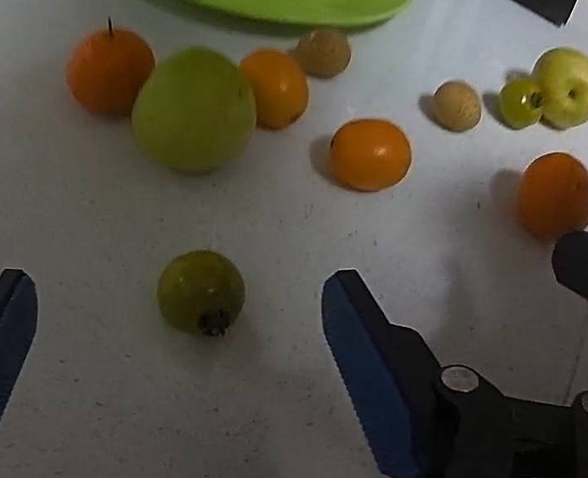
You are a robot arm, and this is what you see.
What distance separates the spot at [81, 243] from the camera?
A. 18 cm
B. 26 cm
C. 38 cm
A.

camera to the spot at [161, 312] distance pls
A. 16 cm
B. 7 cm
A.

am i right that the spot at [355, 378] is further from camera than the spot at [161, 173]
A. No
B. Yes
A.

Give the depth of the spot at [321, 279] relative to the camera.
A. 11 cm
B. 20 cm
B.

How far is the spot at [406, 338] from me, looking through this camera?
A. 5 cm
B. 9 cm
B.

